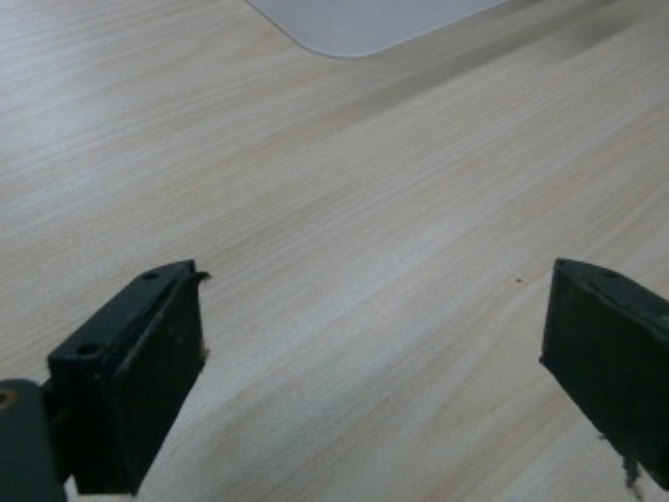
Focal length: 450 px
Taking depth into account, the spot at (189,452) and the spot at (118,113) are 13.8 centimeters apart.
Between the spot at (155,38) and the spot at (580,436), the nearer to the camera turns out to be the spot at (580,436).
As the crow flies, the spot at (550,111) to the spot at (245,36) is 15.7 centimeters.
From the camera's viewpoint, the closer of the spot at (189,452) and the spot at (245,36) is the spot at (189,452).
